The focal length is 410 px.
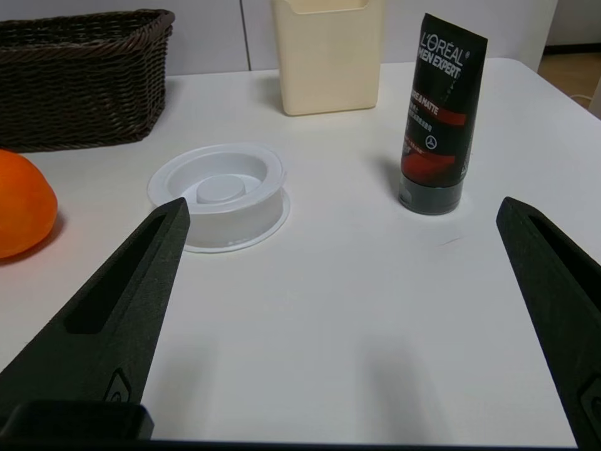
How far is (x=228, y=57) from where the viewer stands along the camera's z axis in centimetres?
59.6

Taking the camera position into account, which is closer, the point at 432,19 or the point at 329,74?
the point at 432,19

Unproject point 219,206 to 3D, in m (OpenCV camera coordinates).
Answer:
(-0.055, -0.013, 0.277)

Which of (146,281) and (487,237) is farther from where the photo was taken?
(487,237)

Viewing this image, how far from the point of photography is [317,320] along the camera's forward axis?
23.7cm

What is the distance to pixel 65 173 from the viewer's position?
394 millimetres

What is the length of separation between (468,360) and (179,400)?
15.0cm

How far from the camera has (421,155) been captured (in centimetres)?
28.6

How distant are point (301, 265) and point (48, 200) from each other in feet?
0.624

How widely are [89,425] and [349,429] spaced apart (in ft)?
0.497

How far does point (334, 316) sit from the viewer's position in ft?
0.785

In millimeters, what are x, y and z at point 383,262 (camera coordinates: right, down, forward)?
(56, 25, 272)

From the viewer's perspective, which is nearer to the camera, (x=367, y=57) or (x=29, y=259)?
(x=29, y=259)

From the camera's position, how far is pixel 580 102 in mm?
1991

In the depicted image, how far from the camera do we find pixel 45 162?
41.5cm

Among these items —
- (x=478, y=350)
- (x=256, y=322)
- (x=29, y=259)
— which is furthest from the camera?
(x=29, y=259)

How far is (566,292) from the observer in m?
0.089

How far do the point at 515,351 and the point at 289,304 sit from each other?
0.127 meters

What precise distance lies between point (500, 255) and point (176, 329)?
0.214m

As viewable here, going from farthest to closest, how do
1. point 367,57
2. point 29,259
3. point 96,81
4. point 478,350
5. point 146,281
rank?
point 367,57 > point 96,81 > point 29,259 > point 478,350 > point 146,281

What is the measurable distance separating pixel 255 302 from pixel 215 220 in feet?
0.210

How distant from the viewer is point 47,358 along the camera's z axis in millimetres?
72

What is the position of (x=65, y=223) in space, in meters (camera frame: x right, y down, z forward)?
(-0.189, -0.002, 0.329)
